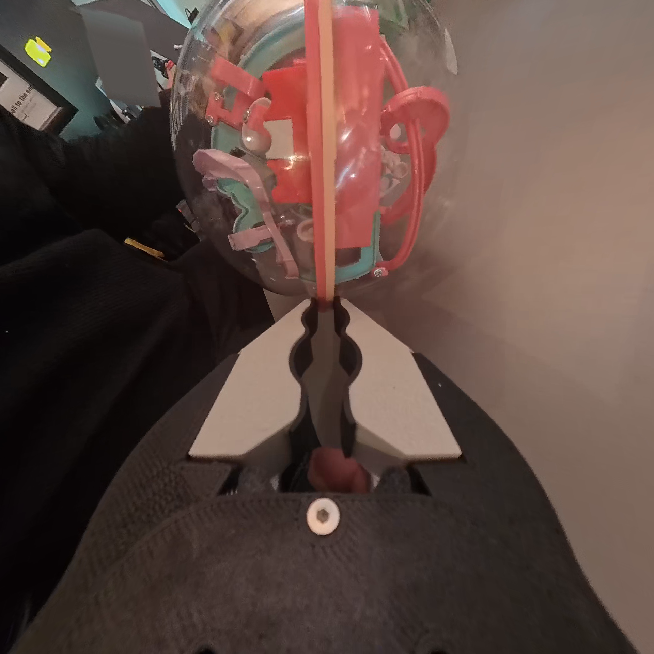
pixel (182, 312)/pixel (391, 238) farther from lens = pixel (182, 312)
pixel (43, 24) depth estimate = 228.7 centimetres
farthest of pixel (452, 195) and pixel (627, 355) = pixel (452, 195)
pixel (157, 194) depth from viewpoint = 33.6 centimetres
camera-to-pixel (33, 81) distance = 54.7 centimetres
